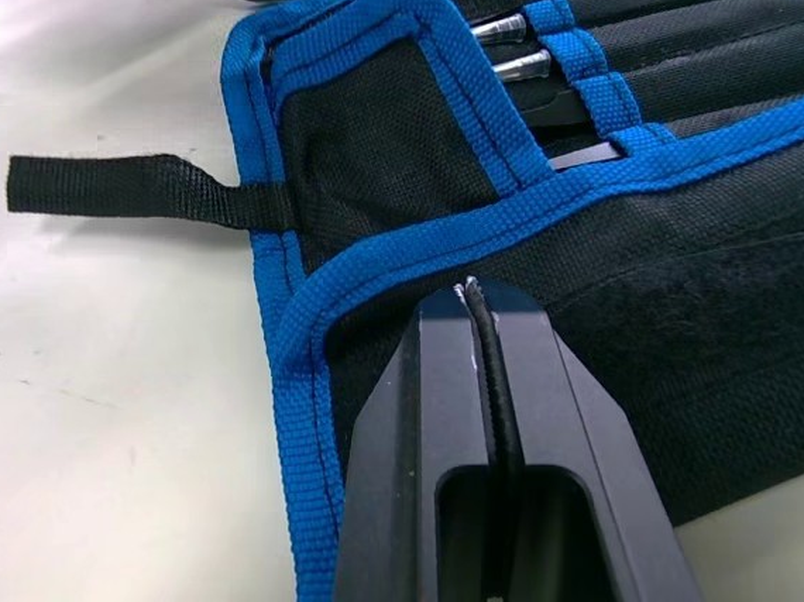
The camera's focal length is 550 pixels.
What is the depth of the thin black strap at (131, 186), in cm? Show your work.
True span ~ 6.8 cm
Opposite edges: (9, 177), (289, 198)
Span in pixels = sqrt((289 - 9)**2 + (198 - 177)**2) = 281 px
Depth = focal length * true span / span in pixels = 550 * 6.8 / 281 = 13.3 cm
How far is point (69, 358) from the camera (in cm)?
11.9
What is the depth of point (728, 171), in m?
0.11
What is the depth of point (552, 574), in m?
0.06
